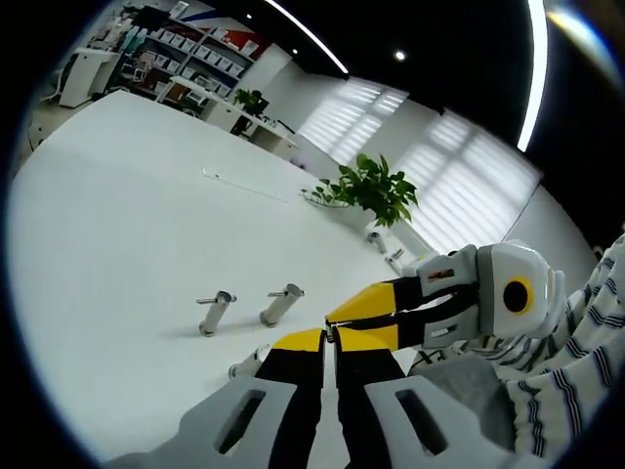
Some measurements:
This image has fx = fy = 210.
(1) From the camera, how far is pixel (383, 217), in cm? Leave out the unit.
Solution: 91.2
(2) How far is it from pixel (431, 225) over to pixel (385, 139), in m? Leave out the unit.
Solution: 1.509
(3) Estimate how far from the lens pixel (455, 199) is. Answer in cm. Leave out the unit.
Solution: 217.9
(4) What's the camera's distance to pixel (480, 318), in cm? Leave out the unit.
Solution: 12.8
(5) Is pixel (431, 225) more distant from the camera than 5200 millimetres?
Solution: No
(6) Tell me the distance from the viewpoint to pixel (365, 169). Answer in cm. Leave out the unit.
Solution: 92.7
